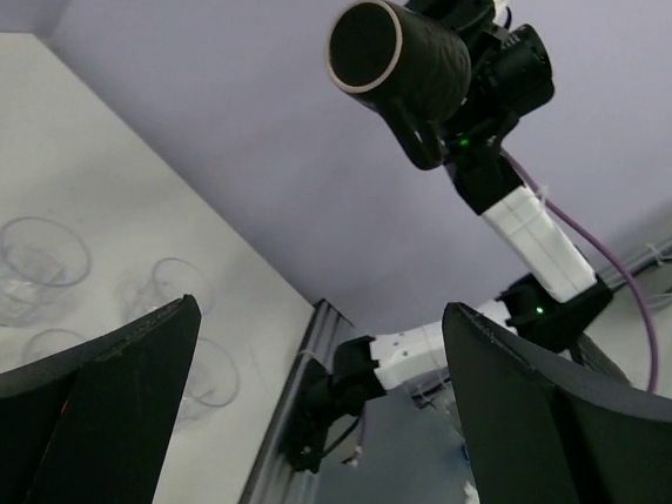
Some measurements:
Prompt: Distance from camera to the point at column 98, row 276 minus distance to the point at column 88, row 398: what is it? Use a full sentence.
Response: How much farther the point at column 98, row 276 is than the point at column 88, row 398 from the camera: 491 mm.

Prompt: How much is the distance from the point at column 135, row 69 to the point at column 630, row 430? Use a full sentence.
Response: The point at column 135, row 69 and the point at column 630, row 430 sit about 943 mm from each other.

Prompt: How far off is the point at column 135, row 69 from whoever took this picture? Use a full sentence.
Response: The depth of the point at column 135, row 69 is 833 mm.

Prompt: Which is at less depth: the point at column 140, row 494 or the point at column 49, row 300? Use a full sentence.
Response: Checking the point at column 140, row 494 against the point at column 49, row 300, the one with less depth is the point at column 140, row 494.

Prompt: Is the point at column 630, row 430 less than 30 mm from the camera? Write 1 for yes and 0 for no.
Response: 0

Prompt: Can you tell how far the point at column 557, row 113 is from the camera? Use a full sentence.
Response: The point at column 557, row 113 appears at a camera distance of 780 mm.

